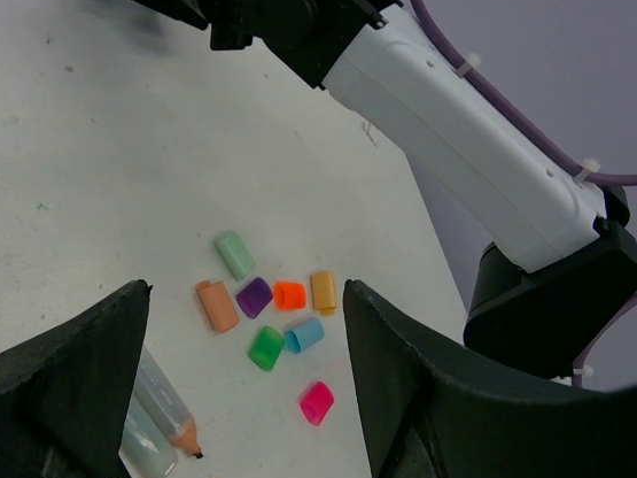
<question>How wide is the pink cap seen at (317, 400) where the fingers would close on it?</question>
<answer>around 2.7 centimeters</answer>
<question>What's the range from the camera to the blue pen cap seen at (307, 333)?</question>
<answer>around 42.8 centimeters</answer>
